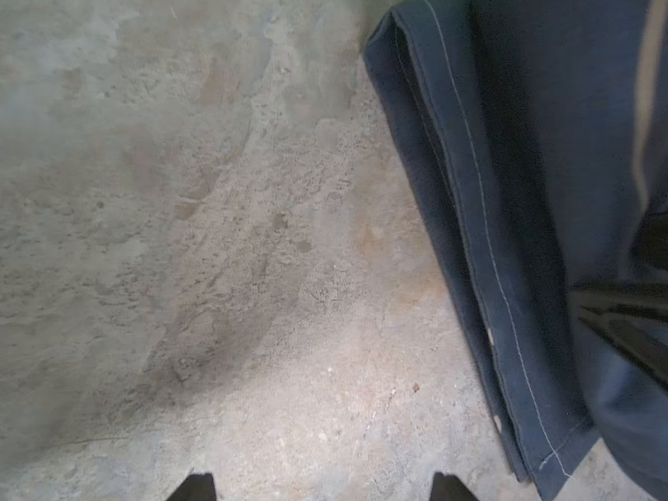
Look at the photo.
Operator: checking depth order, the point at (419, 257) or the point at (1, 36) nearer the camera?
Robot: The point at (1, 36), I think.
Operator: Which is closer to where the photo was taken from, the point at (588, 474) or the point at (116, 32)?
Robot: Pretty sure it's the point at (116, 32).
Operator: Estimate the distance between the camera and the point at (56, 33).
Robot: Estimated at 11.3 cm.
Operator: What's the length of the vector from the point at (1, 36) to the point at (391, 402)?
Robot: ~17.6 cm
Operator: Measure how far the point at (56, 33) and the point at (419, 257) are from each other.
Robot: Approximately 14.4 cm.
